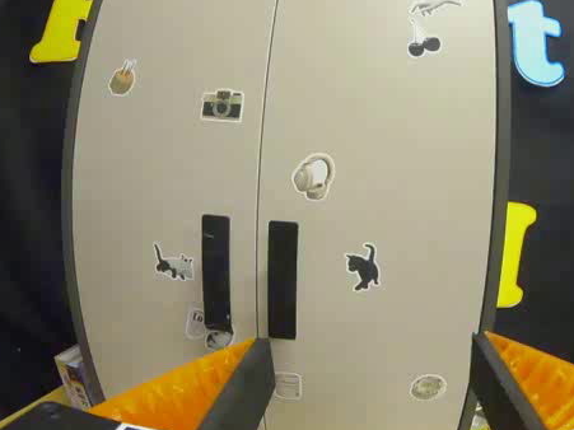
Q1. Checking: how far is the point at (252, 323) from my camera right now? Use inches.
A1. 18.5 in.

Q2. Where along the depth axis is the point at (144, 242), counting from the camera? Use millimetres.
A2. 479 mm.

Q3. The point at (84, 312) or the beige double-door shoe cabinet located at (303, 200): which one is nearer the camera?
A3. The beige double-door shoe cabinet located at (303, 200).

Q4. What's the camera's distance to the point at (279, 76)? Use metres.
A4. 0.428 m.

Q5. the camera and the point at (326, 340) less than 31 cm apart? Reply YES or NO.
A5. NO.

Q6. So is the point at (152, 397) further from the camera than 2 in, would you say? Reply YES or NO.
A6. YES.

